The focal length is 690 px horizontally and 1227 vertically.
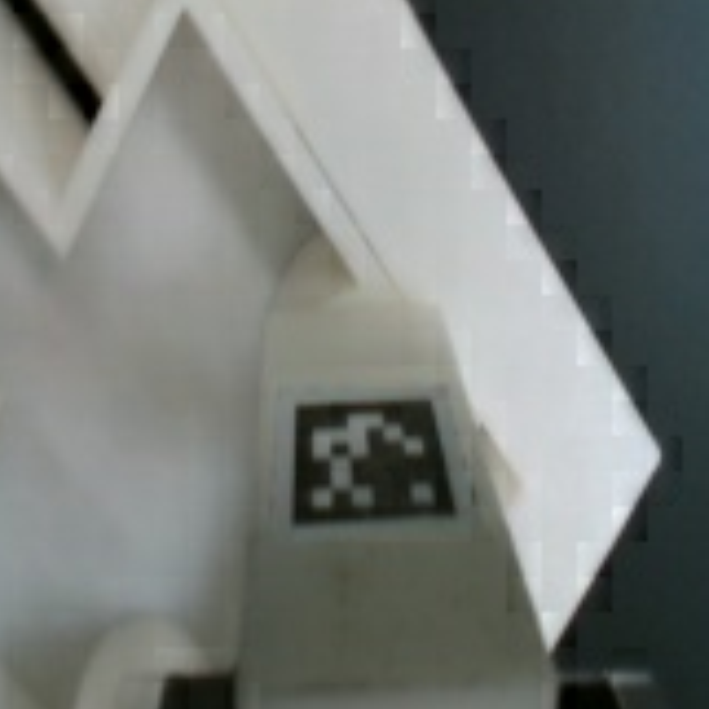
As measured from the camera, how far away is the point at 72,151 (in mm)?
128

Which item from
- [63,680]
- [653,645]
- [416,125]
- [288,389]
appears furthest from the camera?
[653,645]

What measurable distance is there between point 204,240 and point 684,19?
0.10 meters

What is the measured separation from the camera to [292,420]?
0.09 meters

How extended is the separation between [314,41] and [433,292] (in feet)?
0.11

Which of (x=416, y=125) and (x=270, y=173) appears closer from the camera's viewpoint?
(x=416, y=125)

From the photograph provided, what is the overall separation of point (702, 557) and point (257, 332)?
0.12 meters

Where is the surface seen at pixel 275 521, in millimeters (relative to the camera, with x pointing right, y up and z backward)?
(-9, -11, -78)

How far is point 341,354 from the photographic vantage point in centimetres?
9.8

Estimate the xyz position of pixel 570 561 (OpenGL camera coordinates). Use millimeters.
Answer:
(43, -23, -139)

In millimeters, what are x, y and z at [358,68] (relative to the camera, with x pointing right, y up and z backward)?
(1, 26, -114)

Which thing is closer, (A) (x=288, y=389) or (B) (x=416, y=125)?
(A) (x=288, y=389)

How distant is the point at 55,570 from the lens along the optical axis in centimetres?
15.5

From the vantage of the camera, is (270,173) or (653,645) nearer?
(270,173)

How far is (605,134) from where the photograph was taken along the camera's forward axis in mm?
153

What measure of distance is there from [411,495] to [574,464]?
64 millimetres

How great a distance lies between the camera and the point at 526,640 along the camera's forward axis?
0.07 meters

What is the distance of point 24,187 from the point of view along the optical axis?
0.373ft

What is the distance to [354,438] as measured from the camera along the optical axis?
0.285 ft

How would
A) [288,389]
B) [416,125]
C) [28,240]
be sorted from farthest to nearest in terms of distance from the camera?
[28,240] > [416,125] > [288,389]

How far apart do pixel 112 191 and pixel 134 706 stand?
79 mm

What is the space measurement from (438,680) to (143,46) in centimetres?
7.6

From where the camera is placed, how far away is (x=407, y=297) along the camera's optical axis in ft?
0.40
